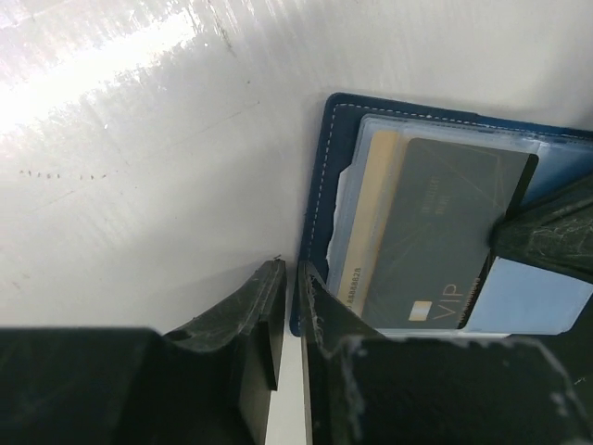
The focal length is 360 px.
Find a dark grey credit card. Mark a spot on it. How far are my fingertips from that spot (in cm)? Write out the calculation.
Where the fingertips would meet: at (289, 265), depth ~ 15.0 cm
Dark grey credit card: at (456, 189), depth ~ 14.4 cm
Forward = object depth - fingertip depth = 14.4 - 15.0 = -0.6 cm
Right of the fingertips ~ 6.7 cm
Down from the fingertips ~ -3.1 cm
Straight-line distance = sqrt(forward**2 + right**2 + down**2) = sqrt((-0.6)**2 + 6.7**2 + (-3.1)**2) = 7.4 cm
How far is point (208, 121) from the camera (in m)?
0.125
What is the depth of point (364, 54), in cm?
13.0
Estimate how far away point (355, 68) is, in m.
0.131
